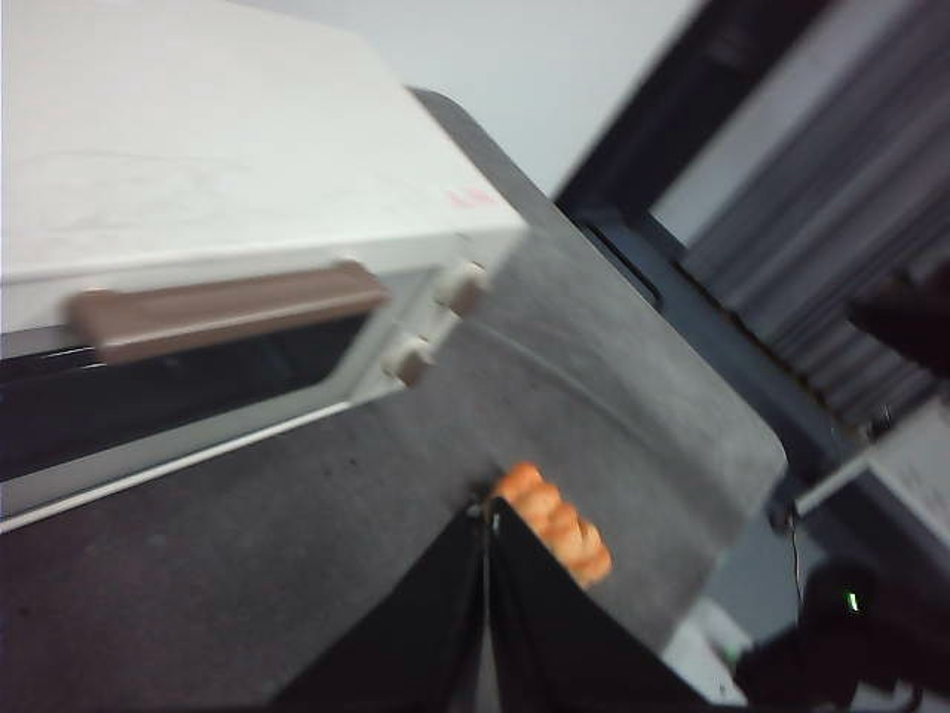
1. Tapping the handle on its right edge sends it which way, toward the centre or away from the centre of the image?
away from the centre
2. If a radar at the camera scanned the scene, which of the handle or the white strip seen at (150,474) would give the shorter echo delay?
the handle
